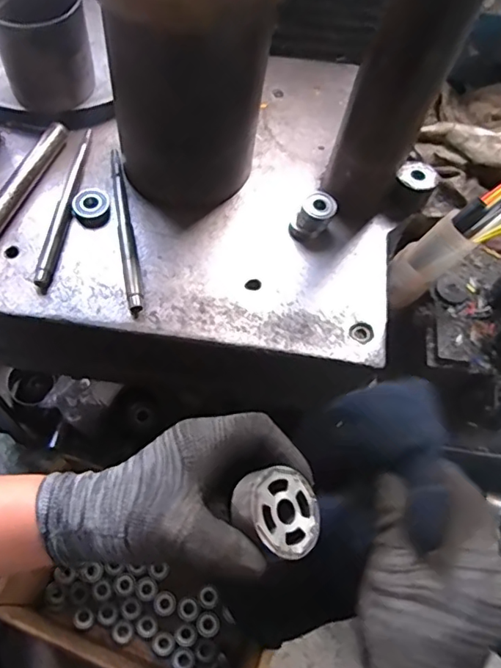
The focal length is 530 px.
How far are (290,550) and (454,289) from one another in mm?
389

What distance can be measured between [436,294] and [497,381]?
0.11 m

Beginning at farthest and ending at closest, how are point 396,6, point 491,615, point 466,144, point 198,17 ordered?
point 466,144
point 396,6
point 198,17
point 491,615

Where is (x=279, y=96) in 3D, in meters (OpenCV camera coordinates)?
(0.029, -0.261, 0.596)

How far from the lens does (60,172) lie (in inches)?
20.20

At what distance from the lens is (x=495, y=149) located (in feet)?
2.07

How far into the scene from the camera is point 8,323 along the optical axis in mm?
456

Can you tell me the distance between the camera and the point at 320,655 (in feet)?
2.36

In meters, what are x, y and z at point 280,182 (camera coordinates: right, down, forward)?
(0.028, -0.150, 0.533)

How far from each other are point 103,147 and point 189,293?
19.1 cm

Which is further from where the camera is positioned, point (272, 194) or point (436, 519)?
point (272, 194)

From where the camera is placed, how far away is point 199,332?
44.9 cm

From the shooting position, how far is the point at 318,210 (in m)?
0.49

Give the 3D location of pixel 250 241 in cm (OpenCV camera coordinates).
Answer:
(-0.2, -8.7, 50.0)

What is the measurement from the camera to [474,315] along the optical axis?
582 mm

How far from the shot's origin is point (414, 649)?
0.30 meters

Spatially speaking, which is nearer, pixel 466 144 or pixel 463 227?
pixel 463 227

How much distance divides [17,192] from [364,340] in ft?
1.14

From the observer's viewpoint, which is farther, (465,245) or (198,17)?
(465,245)

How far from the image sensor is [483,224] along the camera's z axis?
52.7 centimetres

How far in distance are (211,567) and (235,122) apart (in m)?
0.34

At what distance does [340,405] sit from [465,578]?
0.12 meters

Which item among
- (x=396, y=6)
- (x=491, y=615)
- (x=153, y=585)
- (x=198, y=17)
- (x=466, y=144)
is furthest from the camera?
(x=153, y=585)
